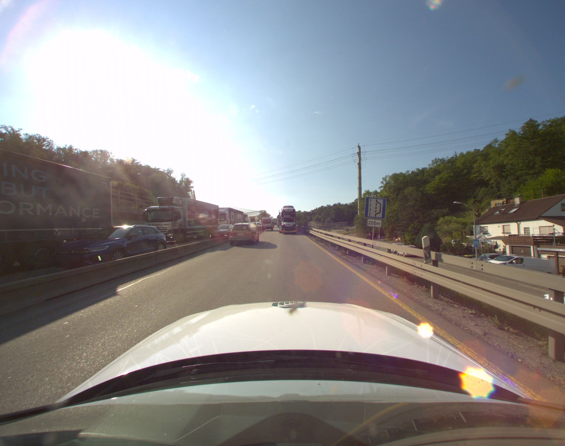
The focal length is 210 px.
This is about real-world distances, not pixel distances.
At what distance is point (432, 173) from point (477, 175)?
42.1ft

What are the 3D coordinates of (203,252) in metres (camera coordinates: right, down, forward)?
(-4.47, 1.64, 11.40)

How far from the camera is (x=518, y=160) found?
4481 centimetres

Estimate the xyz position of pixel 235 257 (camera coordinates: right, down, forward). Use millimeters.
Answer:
(-2324, 1616, 9733)

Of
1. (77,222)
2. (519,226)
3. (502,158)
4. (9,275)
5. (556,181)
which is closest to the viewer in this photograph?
(9,275)

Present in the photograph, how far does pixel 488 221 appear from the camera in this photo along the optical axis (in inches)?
1295

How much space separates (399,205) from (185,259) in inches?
3037

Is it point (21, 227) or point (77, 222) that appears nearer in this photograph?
point (21, 227)

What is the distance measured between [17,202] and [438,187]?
88966mm

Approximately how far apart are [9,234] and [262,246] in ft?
33.6

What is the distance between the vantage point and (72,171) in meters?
8.85

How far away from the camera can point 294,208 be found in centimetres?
2683

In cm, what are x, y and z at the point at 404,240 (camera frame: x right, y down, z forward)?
(2289, 356, 4106)

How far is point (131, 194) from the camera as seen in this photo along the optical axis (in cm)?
2222

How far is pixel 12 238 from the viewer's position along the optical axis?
22.5ft

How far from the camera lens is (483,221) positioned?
112 feet

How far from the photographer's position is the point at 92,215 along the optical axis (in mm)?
9750

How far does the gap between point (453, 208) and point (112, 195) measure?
8612cm

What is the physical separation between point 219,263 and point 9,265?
6.52 m

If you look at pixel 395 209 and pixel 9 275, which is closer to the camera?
pixel 9 275

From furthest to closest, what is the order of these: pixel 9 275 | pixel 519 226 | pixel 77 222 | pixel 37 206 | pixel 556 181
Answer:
pixel 556 181, pixel 519 226, pixel 77 222, pixel 37 206, pixel 9 275

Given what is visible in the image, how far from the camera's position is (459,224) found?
5513cm

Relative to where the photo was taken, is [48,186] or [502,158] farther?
[502,158]
